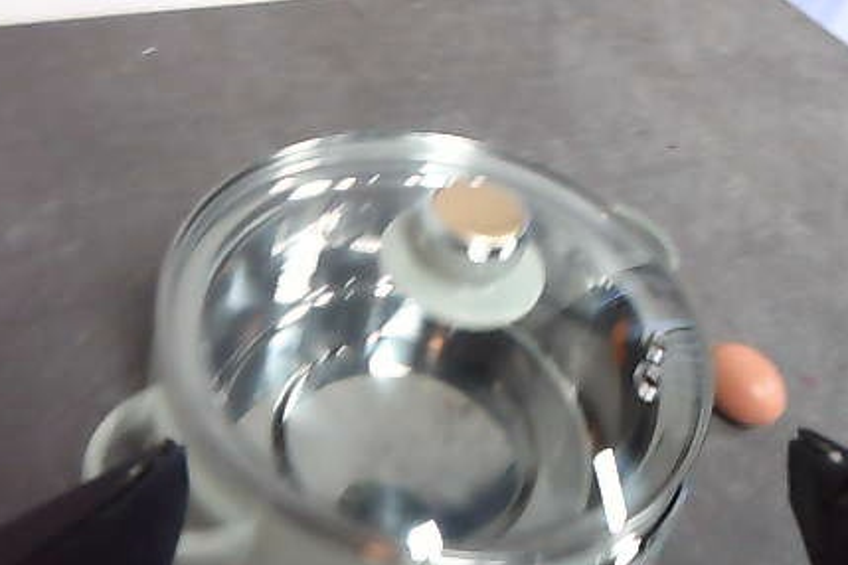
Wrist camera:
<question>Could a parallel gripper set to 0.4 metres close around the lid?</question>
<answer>yep</answer>
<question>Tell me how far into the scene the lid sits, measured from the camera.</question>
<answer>approx. 0.50 metres</answer>
